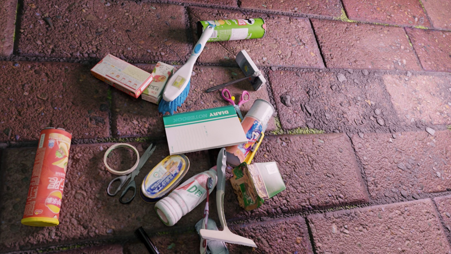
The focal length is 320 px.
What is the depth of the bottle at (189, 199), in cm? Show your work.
Edges: (158, 216), (216, 172)
Actual size parallel to the image plane ~ 18.6 cm
Size in pixels = sqrt((216 - 158)**2 + (216 - 172)**2) = 73 px
Depth = focal length * actual size / size in pixels = 320 * 18.6 / 73 = 81.5 cm
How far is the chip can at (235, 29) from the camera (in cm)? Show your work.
Edges: (197, 31), (266, 26)
Actual size parallel to the image plane ~ 23.1 cm
Size in pixels = sqrt((266 - 197)**2 + (31 - 26)**2) = 69 px
Depth = focal length * actual size / size in pixels = 320 * 23.1 / 69 = 107.1 cm
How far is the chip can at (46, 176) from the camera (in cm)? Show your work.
Edges: (54, 128), (39, 226)
Actual size parallel to the image plane ~ 22.5 cm
Size in pixels = sqrt((54 - 39)**2 + (226 - 128)**2) = 99 px
Depth = focal length * actual size / size in pixels = 320 * 22.5 / 99 = 72.7 cm
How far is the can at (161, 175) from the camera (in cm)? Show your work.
Edges: (142, 199), (186, 155)
Actual size parallel to the image plane ~ 15.7 cm
Size in pixels = sqrt((186 - 142)**2 + (199 - 155)**2) = 62 px
Depth = focal length * actual size / size in pixels = 320 * 15.7 / 62 = 81.0 cm
